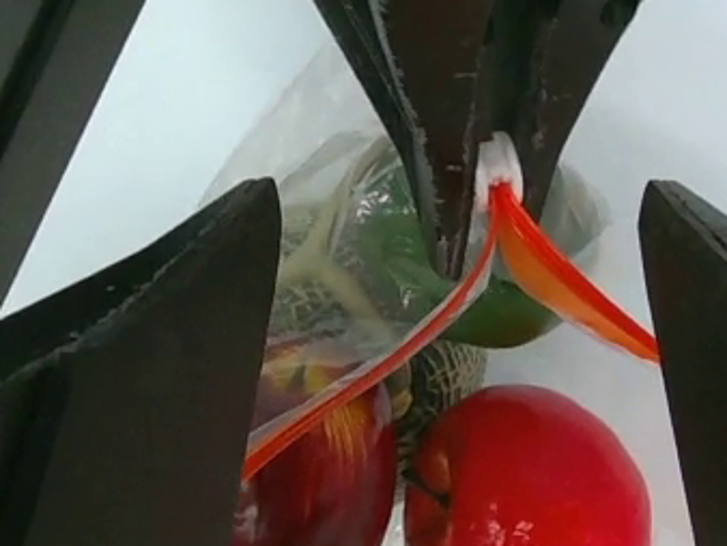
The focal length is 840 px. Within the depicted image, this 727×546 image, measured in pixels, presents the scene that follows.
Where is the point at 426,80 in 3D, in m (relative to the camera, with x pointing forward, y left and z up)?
(0.146, -0.011, 0.034)

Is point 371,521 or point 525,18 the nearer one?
point 525,18

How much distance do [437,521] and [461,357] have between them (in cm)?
5.6

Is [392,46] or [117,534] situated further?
[392,46]

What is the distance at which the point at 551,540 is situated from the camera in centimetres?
25.7

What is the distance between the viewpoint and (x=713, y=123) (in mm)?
425

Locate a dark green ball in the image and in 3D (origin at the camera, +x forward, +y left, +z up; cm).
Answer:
(407,259), at (23.5, -1.3, 0.4)

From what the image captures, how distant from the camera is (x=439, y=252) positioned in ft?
0.63

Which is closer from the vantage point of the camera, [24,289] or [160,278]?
[160,278]

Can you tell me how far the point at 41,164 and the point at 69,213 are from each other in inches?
0.94

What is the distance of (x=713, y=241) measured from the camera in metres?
0.12

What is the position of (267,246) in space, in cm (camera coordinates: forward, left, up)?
(15.2, 1.7, 0.5)

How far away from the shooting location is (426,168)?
168 millimetres

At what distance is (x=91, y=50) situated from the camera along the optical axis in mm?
369

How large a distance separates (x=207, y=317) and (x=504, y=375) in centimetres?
30.8

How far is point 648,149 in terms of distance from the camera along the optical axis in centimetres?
42.0

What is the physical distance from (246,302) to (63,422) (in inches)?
2.21

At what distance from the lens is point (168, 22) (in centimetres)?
37.5
